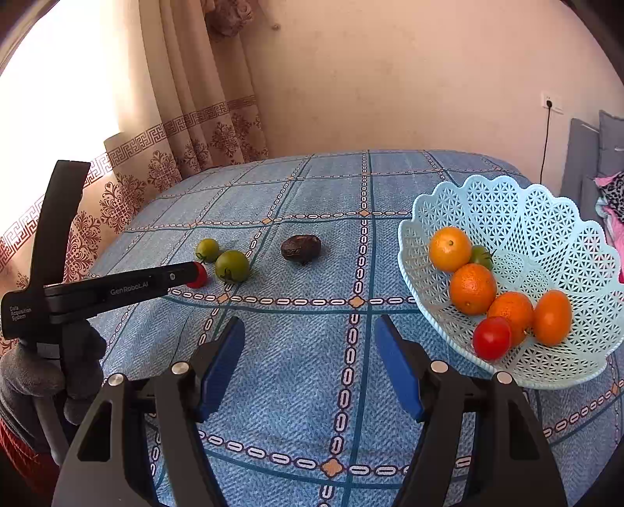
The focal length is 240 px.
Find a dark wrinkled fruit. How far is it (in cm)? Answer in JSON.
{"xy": [302, 249], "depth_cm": 22.2}
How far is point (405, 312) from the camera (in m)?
0.174
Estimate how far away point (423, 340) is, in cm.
15.3
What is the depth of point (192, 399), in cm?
6.2
